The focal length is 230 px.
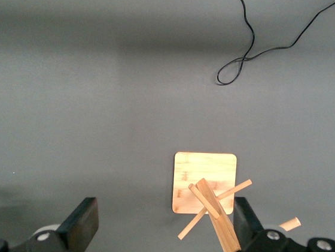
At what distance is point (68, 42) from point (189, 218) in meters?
0.55

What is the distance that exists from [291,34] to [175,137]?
407 mm

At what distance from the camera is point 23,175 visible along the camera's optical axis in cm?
60.4

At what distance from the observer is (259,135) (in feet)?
1.98

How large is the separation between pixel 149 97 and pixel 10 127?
360mm

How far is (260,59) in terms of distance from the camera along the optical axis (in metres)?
0.59

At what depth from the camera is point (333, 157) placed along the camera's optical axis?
2.003 feet

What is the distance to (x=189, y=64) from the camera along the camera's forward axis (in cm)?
59.2

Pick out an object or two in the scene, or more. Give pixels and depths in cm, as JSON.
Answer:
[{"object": "wooden peg rack", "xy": [206, 190], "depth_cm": 52.1}]

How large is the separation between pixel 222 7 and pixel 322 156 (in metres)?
0.48

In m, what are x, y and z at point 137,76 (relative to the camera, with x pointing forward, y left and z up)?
(0.592, 0.076, 0.126)

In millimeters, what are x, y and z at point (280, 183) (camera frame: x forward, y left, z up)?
(613, -307, -155)

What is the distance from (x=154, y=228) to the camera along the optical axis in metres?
0.62

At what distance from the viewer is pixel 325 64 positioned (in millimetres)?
595

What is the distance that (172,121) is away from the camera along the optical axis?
1.967 ft
